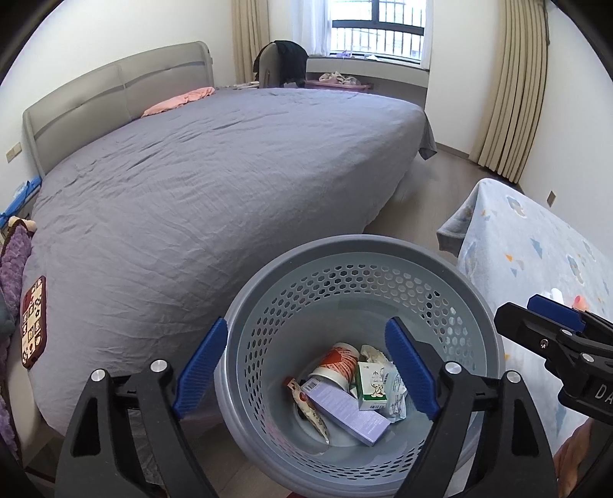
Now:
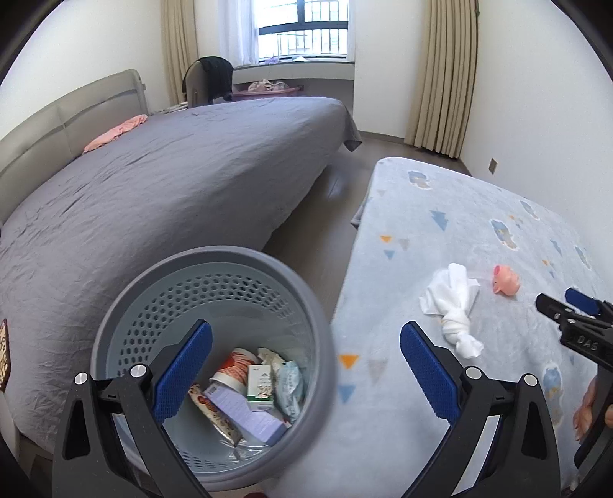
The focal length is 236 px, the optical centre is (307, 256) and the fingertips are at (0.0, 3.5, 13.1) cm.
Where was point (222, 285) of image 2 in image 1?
[368, 278]
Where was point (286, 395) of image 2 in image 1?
[396, 395]
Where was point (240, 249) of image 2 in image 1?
[398, 241]
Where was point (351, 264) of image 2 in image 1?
[491, 275]
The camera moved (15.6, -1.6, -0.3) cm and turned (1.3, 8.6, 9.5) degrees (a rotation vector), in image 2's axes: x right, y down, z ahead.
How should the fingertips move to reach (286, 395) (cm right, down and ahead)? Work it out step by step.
Same point in image 1: (396, 395)
Lens distortion: too large to triangulate
Estimated depth: about 31.2 cm
Right of the camera: about -3.1 cm
Down from the camera: about 21.1 cm
From the fingertips = (right, down, depth) - fingertips = (-3.1, 21.1, 31.2) - (0.0, 3.5, 13.1) = (-3.1, 17.6, 18.1) cm
If I closed now, would that point be between the fingertips? no
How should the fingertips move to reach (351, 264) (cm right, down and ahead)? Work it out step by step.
Same point in image 1: (491, 275)
Lens distortion: too large to triangulate
Estimated depth: about 27.7 cm
Right of the camera = (x - centre x) * depth / focal length = (351 - 307) * 27.7 / 236 = 5.2 cm
Down from the camera = (y - centre y) * depth / focal length = (264 - 256) * 27.7 / 236 = 0.9 cm
From the fingertips = (right, down, depth) - fingertips = (5.2, 0.9, 27.7) - (0.0, 3.5, 13.1) = (5.2, -2.6, 14.6) cm
If I closed now, would that point be between the fingertips? no
